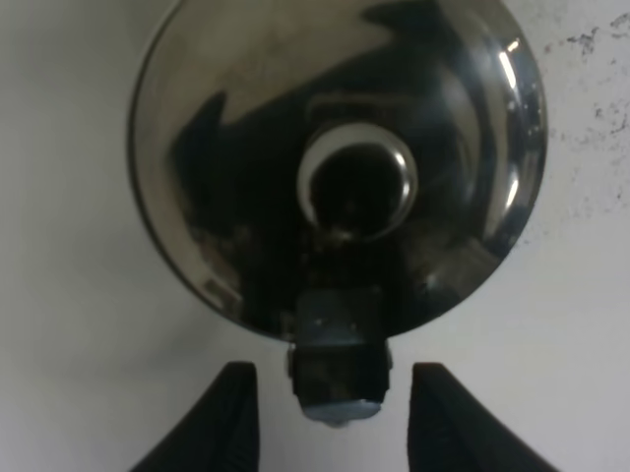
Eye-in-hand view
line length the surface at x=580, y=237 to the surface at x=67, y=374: 18.3 cm
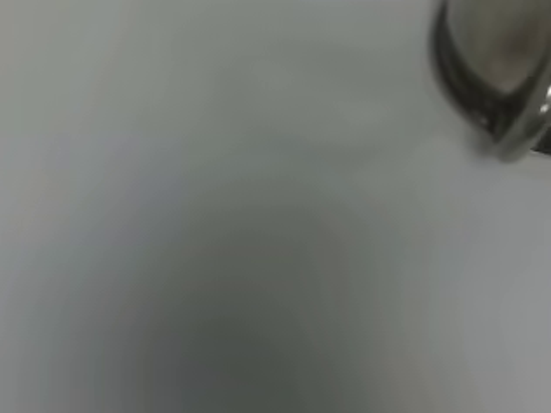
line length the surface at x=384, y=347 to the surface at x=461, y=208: 6.4 cm
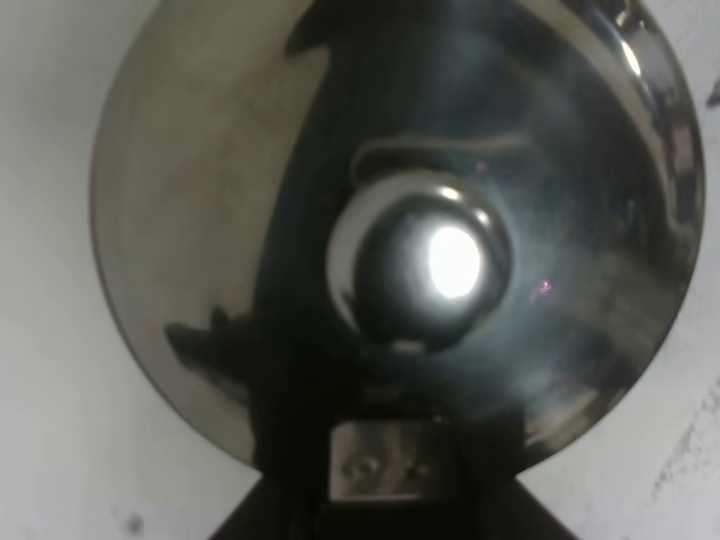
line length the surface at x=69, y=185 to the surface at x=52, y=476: 12.7 cm
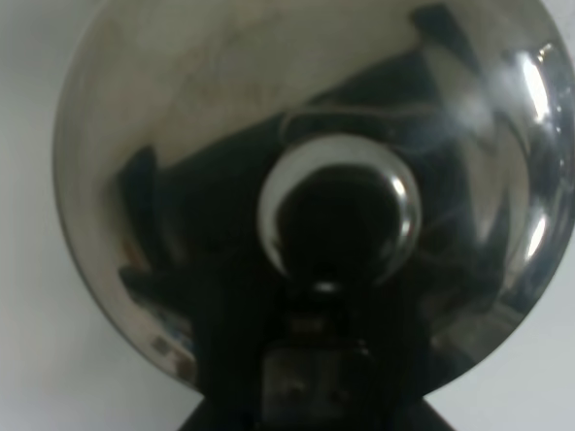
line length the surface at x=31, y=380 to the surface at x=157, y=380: 4.3 cm
